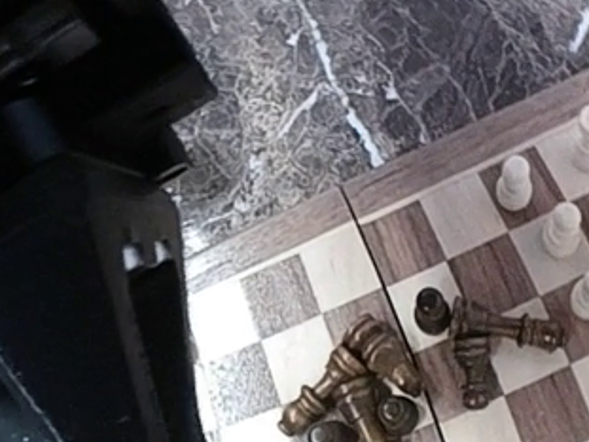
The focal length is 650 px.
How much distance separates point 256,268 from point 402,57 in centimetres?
14.4

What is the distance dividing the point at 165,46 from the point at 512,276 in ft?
0.68

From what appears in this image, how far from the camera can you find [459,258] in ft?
0.89

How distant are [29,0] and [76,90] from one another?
0.02 metres

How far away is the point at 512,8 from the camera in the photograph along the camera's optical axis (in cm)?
33.9

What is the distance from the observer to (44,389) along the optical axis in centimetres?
7.7

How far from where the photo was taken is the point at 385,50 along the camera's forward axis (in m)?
0.35

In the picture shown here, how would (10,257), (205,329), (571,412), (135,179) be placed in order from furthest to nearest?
(205,329), (571,412), (135,179), (10,257)

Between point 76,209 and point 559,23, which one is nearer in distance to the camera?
point 76,209

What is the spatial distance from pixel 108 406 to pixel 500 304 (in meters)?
0.21

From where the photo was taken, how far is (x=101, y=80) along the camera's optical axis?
9.0cm

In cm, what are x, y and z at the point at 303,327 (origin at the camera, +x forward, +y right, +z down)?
(27.8, 0.4, 4.5)

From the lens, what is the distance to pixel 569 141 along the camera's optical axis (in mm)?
276

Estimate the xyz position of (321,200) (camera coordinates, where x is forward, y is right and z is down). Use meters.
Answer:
(0.299, 0.012, -0.010)

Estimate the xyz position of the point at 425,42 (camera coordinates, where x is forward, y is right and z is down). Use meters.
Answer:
(0.346, 0.074, -0.097)

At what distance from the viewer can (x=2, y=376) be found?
7.7cm

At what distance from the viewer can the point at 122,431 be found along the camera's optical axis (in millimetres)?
81

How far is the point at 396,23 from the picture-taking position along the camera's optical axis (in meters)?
0.36

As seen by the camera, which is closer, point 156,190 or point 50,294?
point 50,294

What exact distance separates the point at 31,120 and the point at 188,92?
3.6 centimetres

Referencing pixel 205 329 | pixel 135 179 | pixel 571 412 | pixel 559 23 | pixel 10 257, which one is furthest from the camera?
pixel 559 23

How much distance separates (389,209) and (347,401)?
3.46 inches

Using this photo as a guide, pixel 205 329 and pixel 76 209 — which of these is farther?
pixel 205 329
